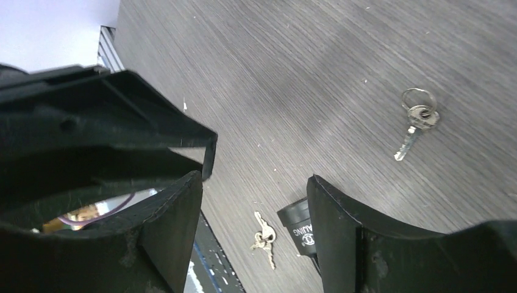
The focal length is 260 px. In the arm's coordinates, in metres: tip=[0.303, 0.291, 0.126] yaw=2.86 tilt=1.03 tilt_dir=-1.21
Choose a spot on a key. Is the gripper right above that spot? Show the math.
Key: at (422, 118)
Spot straight below the gripper: (347, 155)
Error right in the picture ~ 0.057 m
Error up in the picture ~ 0.033 m
Picture right, in the arm's axes = (cos(yaw), sin(yaw)) = (cos(2.86), sin(2.86)) = (-0.961, 0.278)
Picture up, in the arm's axes = (-sin(yaw), cos(yaw)) = (-0.278, -0.961)
Move = error right * picture right + error up * picture up = 0.057 * (-0.961, 0.278) + 0.033 * (-0.278, -0.961) = (-0.064, -0.016) m
Target = tip + move = (0.303, 0.291) + (-0.064, -0.016) = (0.239, 0.275) m
Distance to move = sqrt((-0.064)**2 + (-0.016)**2) = 0.066 m
Lined up (within 0.02 m)? 0.066 >= 0.02, so no
